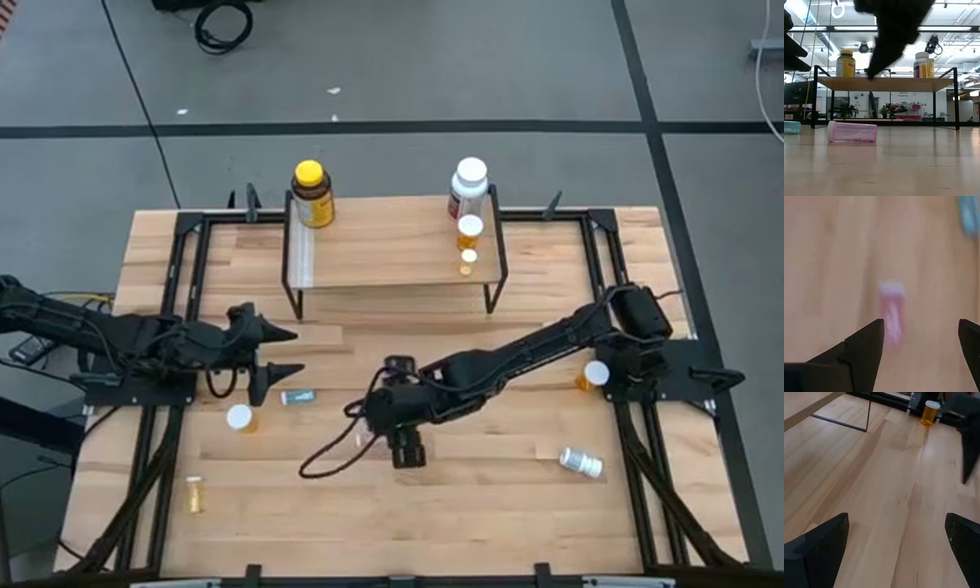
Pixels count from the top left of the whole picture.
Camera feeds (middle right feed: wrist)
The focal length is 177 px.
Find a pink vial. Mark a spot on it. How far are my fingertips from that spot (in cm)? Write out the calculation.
Where the fingertips would meet: pixel (924, 324), depth ≈ 10.9 cm
Pink vial: pixel (892, 313), depth ≈ 19.9 cm
Ahead = object depth - fingertip depth = 19.9 - 10.9 = 9.0 cm
Right of the fingertips ≈ -2.7 cm
Down from the fingertips ≈ 0.3 cm
Straight-line distance = √(ahead² + right² + down²) = √(9.0² + (-2.7)² + 0.3²) = 9.4 cm
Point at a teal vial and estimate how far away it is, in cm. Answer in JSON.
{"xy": [969, 216], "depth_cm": 22.2}
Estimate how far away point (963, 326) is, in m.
0.099
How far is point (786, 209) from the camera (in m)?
0.218
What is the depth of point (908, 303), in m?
0.207
